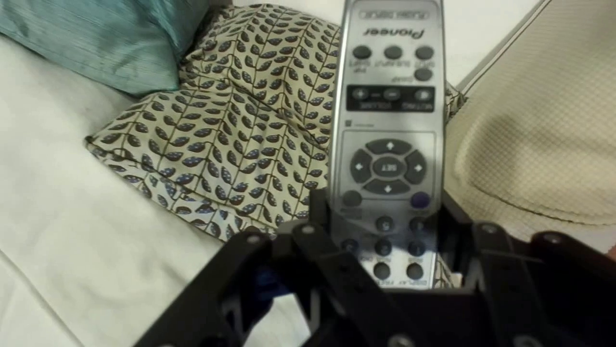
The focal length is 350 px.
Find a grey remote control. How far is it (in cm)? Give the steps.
Pixel: (391, 121)
Endpoints: (331, 140), (443, 145)
Apparent span = sqrt((443 - 331)^2 + (145 - 140)^2) = 112 px
Physical span ≈ 4.5 cm
Distance from the camera = focal length * physical span / apparent span = 350 * 4.5 / 112 = 14.1 cm
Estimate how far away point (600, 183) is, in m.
0.397
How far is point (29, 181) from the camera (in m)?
0.365
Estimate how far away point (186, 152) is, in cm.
39.8
